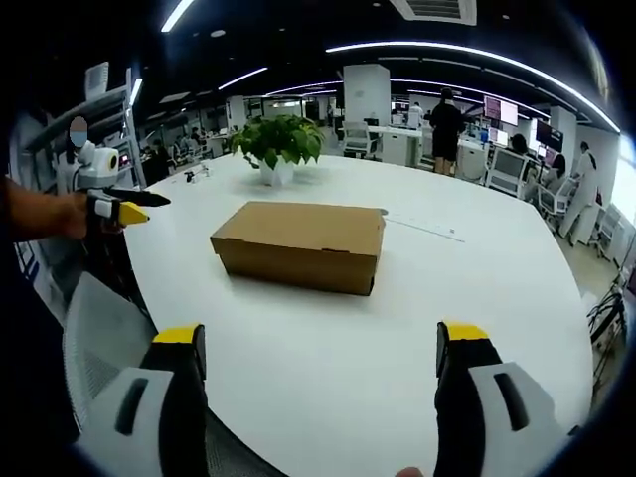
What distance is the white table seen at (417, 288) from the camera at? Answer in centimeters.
33.8 cm
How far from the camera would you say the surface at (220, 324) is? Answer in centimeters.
29.4 cm
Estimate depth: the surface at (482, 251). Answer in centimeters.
39.8 cm
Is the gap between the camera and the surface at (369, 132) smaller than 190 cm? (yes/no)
No
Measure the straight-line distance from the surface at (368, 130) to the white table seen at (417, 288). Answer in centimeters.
328.9 cm
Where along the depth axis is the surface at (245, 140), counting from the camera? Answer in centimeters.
69.3 cm
